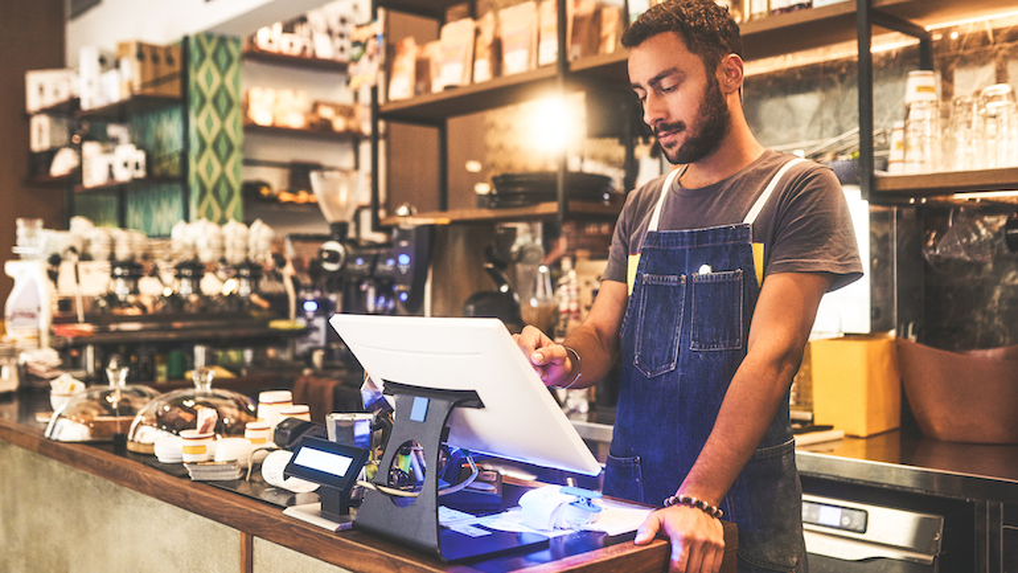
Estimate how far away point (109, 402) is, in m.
2.20
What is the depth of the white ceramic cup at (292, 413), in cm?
192.1
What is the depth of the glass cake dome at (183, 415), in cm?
202.0
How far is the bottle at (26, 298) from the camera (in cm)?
364.6
